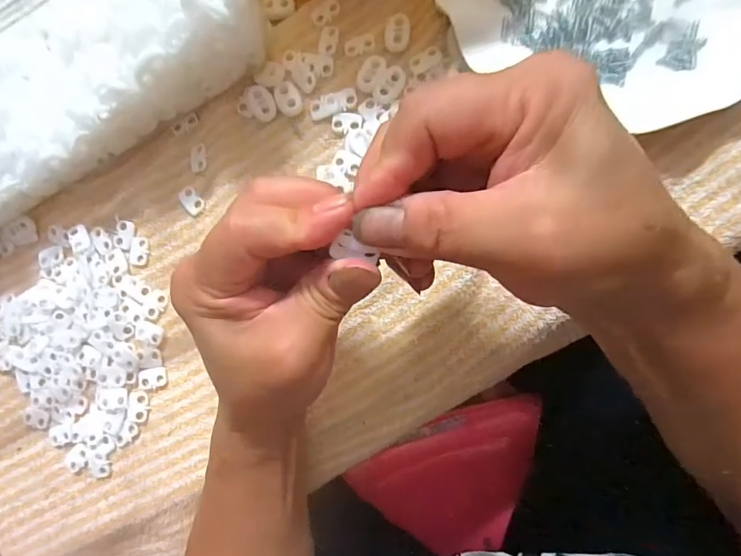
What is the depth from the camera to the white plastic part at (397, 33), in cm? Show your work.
Edge pixels: (399, 13), (396, 53)
Real span across the line of sight ≈ 2.4 cm
Apparent span = √((399 - 396)² + (53 - 13)²) = 40 px
Focal length ≈ 450 px
Distance = focal length · real span / apparent span = 450 · 2.4 / 40 = 27.0 cm
